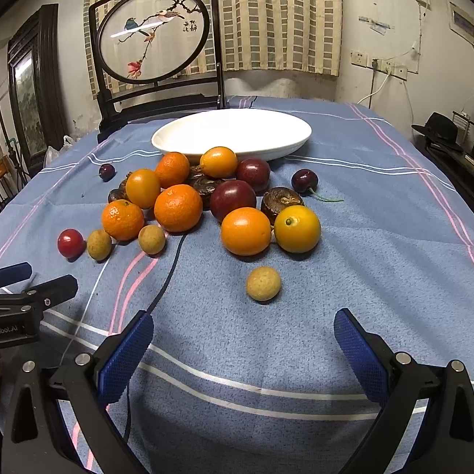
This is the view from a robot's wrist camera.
1. Estimate the offset from the camera to the dark cherry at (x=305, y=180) in millimeters, expressed along x right, y down, z forward.
(63, -71, 222)
